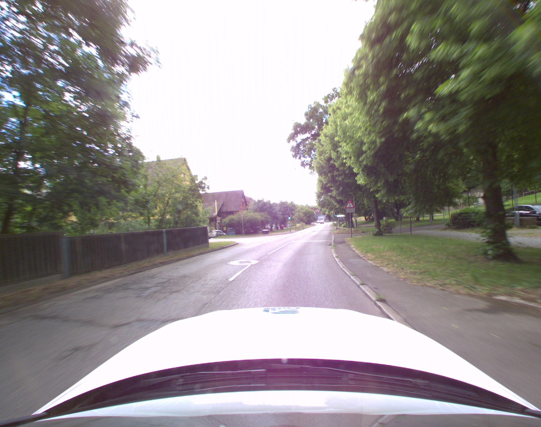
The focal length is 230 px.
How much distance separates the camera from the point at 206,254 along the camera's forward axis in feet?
38.3

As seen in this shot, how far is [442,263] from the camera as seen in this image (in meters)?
5.99

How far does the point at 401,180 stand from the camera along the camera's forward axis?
31.7 ft

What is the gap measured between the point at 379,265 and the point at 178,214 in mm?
14078

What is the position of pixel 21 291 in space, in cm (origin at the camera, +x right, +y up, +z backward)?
(-496, -155, -463)

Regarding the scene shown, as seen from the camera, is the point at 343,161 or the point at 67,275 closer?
the point at 67,275

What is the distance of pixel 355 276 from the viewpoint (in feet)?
19.3

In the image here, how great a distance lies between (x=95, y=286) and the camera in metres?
5.67

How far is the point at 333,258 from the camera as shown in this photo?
9367mm

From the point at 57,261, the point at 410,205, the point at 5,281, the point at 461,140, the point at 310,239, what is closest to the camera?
the point at 461,140

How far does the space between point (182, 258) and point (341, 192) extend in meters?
10.2

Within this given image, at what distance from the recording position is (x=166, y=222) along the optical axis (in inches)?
610

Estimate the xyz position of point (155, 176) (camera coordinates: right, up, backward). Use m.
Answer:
(-6.66, 2.11, -13.47)

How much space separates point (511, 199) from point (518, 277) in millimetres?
3133

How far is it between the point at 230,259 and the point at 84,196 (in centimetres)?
591

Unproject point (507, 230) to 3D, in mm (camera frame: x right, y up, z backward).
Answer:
(14775, -1055, -13481)

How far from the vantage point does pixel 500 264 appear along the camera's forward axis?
5.35 meters

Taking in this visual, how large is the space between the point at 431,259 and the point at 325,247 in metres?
7.48

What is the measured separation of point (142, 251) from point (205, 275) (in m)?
3.12

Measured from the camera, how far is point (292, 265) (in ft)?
26.6

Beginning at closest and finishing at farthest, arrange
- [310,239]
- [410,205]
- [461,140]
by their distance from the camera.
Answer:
[461,140] → [410,205] → [310,239]

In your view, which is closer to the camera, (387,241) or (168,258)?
(168,258)

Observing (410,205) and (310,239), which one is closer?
(410,205)
